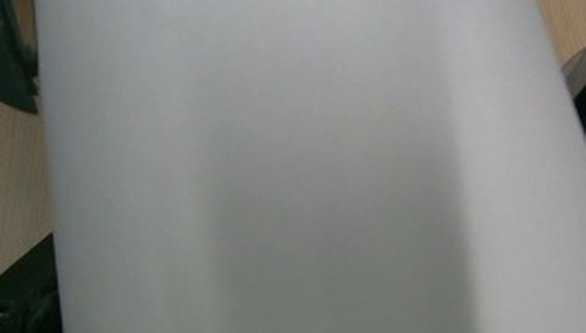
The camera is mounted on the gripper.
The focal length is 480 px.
In this photo, of the spot at (x=7, y=254) and the spot at (x=103, y=145), the one closer to the camera is the spot at (x=103, y=145).
In this photo, of the spot at (x=223, y=152) and the spot at (x=9, y=129), the one closer to the camera is the spot at (x=223, y=152).
In this image, the depth of the spot at (x=96, y=192) is roughly six centimetres.
The spot at (x=203, y=154) lies at roughly five centimetres from the camera.
